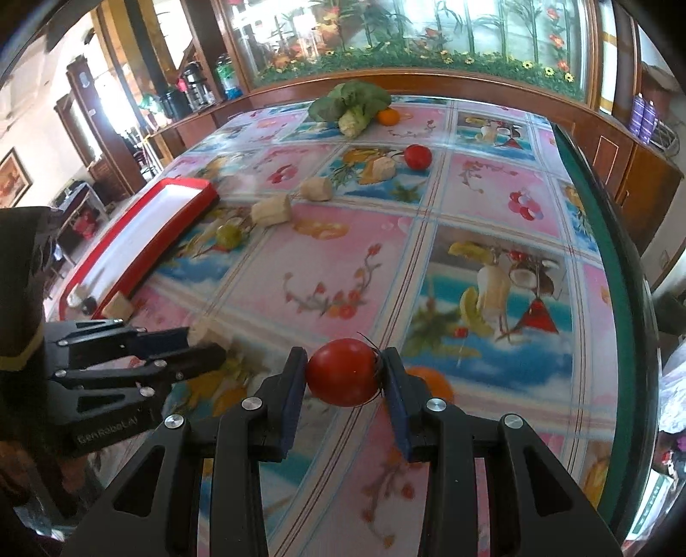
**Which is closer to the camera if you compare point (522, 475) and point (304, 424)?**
point (522, 475)

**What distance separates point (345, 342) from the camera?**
0.111 m

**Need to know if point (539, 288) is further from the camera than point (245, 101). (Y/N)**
N

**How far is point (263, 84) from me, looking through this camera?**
1.113 m

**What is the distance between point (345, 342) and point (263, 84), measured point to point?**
1.592 m

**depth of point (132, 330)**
0.139 m

